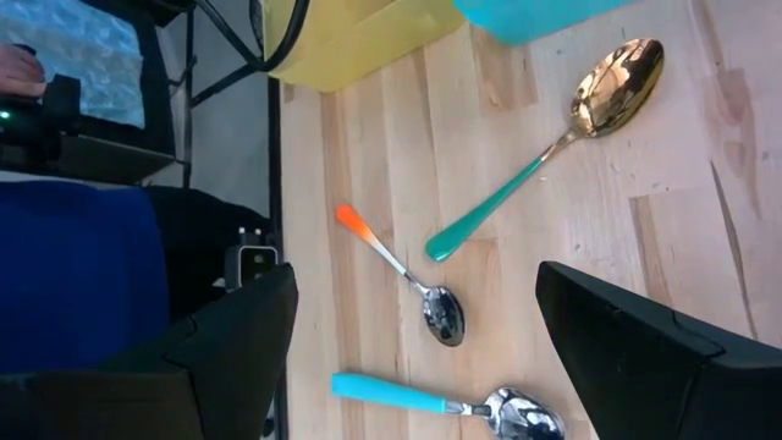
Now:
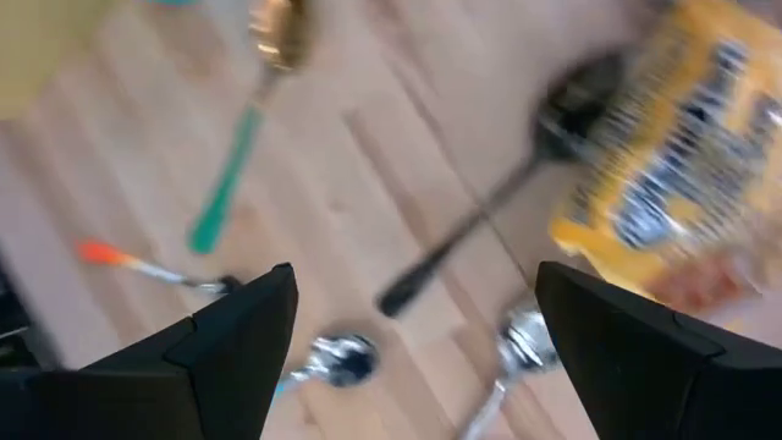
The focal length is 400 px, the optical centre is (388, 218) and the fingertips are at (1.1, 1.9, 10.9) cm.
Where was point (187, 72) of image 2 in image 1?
[488, 102]
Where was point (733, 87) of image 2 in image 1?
out of view
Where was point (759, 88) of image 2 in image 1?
out of view
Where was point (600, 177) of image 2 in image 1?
out of view
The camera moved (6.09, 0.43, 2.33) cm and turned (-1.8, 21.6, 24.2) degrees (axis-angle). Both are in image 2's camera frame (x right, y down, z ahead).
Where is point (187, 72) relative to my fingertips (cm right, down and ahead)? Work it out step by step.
In image 1: (488, 102)
Lens distortion: small
Without the rotation = (488, 102) rotated by (1.8, -21.6, -24.2) degrees = (280, 89)
Disparity in x = 280 - 187 = 93 px
Pixels from centre = 280 - 388 = -108 px
Depth = (focal length × move right - pixels from centre × move ahead) / disparity = (400 × 6.09 - (-108) × 2.33) / 93 = (2436 - (-251.64)) / 93 = 2687.64 / 93 = 28.9 cm
Right of the camera ≈ -14.7 cm
Down from the camera ≈ -10.6 cm
From the fingertips = (right, down, depth) - fingertips = (-14.7, -10.6, 28.9) - (1.1, 1.9, 10.9) = (-15.8, -12.5, 18.0) cm
Between the fingers? no
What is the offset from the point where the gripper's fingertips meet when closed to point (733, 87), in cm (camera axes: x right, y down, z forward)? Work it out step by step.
In image 1: out of view, so can't triangulate
Depth ≈ 15.6 cm
Right of the camera ≈ 13.7 cm
Down from the camera ≈ -5.2 cm
From the fingertips = (right, down, depth) - fingertips = (13.7, -5.2, 15.6) - (1.1, 1.9, 10.9) = (12.6, -7.1, 4.7) cm
Between the fingers? no
